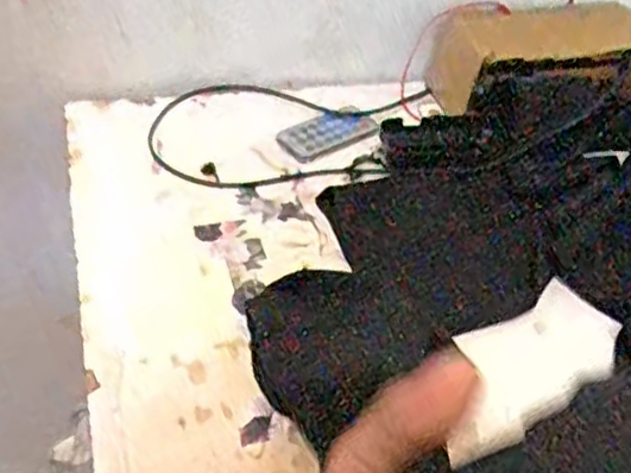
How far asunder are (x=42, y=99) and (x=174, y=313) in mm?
226

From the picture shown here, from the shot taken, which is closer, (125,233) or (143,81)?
(125,233)

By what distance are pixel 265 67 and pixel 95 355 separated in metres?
0.30

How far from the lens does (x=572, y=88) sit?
2.093 ft

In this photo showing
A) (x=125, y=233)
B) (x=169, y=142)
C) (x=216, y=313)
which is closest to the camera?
(x=216, y=313)

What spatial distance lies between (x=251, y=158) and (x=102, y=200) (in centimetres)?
11.5

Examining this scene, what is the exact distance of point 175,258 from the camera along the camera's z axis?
53.3 centimetres

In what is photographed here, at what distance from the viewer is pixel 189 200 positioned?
0.58 metres

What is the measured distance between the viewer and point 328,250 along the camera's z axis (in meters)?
0.54

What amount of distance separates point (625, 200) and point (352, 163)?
205 mm

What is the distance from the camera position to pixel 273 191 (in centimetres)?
58.9

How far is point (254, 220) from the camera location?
57.0cm

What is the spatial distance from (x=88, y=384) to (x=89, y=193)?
7.06 inches

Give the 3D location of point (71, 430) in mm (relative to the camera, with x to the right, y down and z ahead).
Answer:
(-140, 112, 457)

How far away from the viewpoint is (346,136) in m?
0.63

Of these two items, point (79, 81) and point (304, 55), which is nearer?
point (79, 81)

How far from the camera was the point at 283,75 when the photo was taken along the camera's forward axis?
0.68 meters

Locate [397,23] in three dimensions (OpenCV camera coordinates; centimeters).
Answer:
(6.9, -18.1, 66.7)

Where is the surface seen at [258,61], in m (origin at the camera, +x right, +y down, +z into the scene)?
(-0.047, -0.146, 0.657)

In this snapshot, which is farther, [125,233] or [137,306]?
[125,233]

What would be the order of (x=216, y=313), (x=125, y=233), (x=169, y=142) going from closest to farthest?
(x=216, y=313) → (x=125, y=233) → (x=169, y=142)

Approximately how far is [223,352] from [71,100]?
10.26 inches

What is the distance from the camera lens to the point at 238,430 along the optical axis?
0.45m
